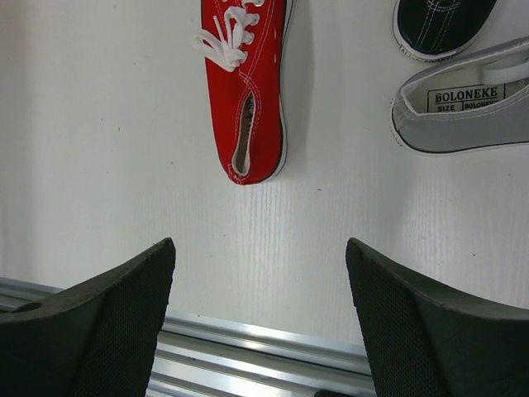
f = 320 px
Tap the red shoe at pixel [240, 39] on its left side, camera view. Does the red shoe at pixel [240, 39] end up farther or closer, relative to the grey sneaker at pixel [489, 111]?
(a) farther (b) closer
=> b
When the red shoe at pixel [240, 39] and the black sneaker at pixel [432, 29] are slid together sideways, which edge of the red shoe at pixel [240, 39] makes contact, right or left?
(a) left (b) right
=> b
For 'the gripper does not have the grey sneaker at pixel [489, 111] on its ___ side' to be accurate in the camera view, which word goes in the blank, left or right?
(a) left (b) right
=> a
